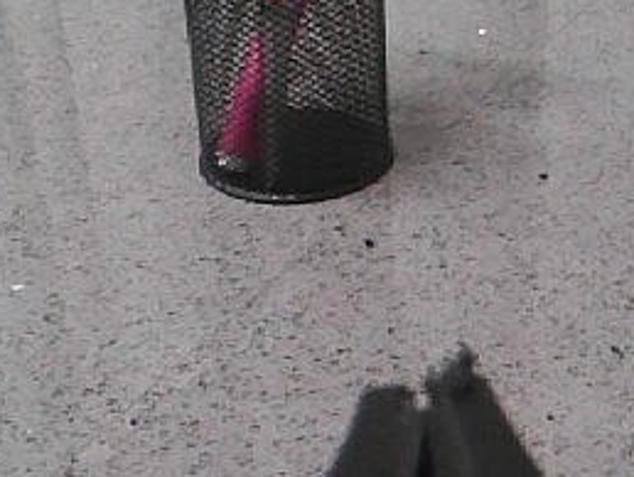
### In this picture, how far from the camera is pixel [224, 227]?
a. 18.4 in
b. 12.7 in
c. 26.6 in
a

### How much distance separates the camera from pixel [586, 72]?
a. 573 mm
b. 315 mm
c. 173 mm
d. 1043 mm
a

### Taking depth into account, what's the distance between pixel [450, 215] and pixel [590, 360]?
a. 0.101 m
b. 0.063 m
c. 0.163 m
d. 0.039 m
a

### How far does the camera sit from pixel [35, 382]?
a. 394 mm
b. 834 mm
a

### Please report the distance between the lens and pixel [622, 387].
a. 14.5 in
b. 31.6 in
a

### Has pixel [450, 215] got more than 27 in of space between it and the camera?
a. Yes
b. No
b

